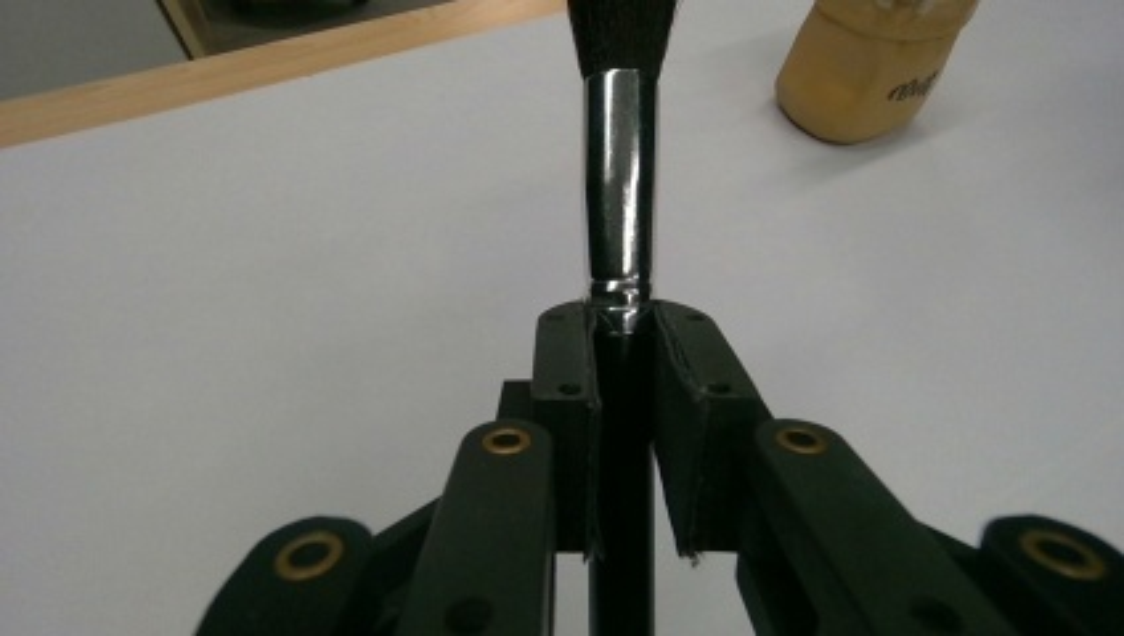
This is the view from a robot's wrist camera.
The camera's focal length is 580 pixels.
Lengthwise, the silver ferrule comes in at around 40 millimeters.
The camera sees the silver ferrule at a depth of 87 millimeters.
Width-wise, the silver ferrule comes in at 10 millimeters.
